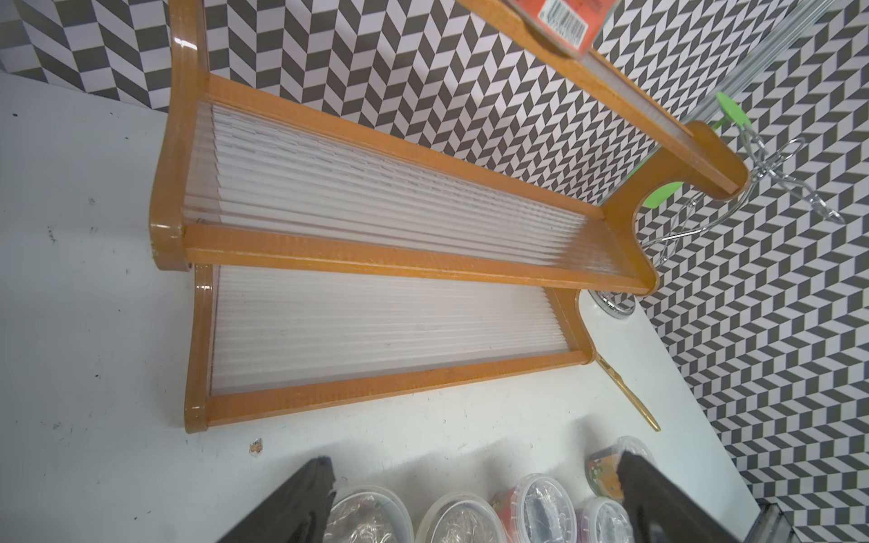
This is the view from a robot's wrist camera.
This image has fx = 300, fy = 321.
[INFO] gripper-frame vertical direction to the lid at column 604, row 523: Down.
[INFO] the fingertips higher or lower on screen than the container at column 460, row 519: Higher.
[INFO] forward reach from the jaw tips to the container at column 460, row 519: 8.2cm.
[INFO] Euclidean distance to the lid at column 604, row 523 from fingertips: 31.5cm.
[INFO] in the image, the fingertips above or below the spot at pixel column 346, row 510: Above.
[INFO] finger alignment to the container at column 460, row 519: Left by 0.2cm, then down by 18.1cm.
